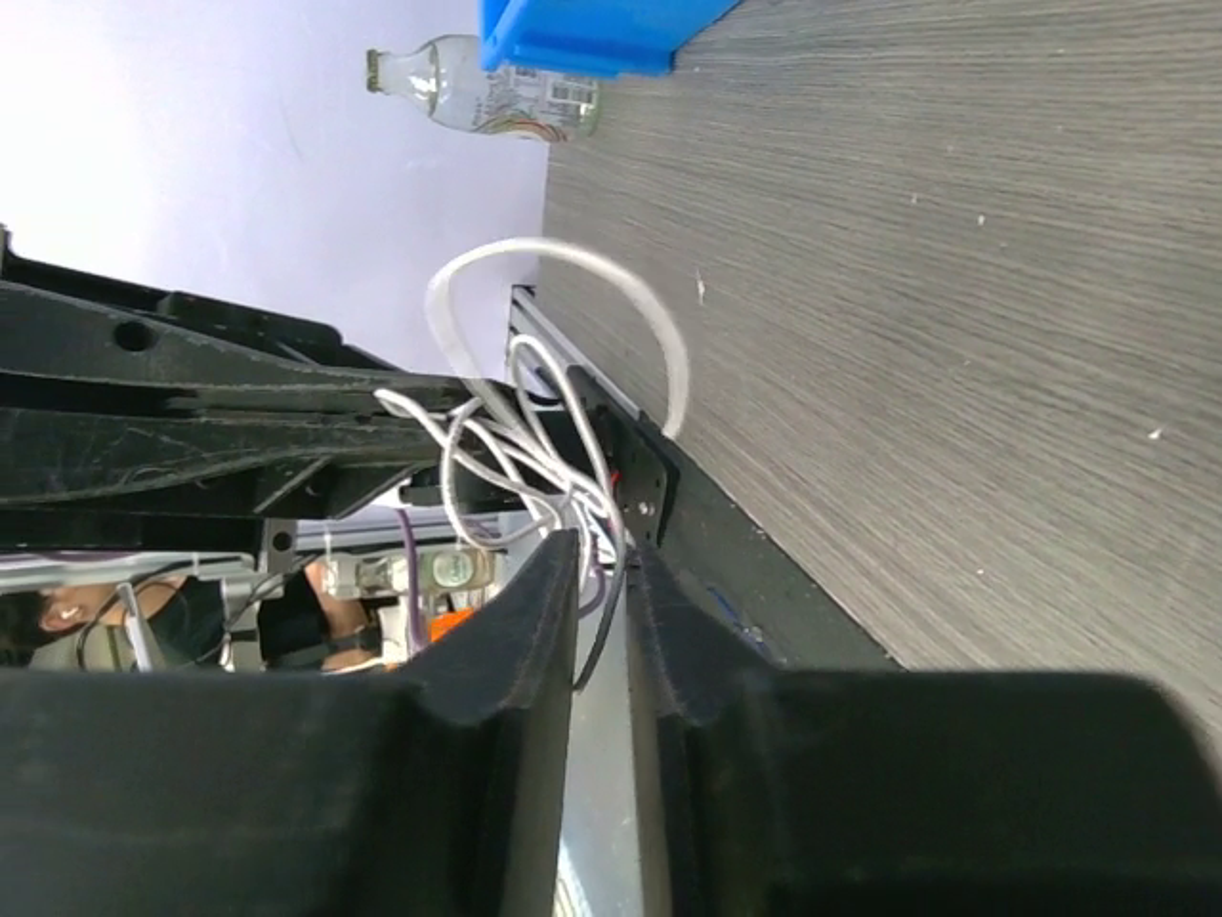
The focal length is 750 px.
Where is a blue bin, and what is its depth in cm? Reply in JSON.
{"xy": [604, 39], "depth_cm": 42.2}
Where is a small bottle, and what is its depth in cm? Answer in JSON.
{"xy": [510, 100], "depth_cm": 53.6}
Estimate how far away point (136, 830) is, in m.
0.030
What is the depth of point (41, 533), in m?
0.177
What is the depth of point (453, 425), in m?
0.169
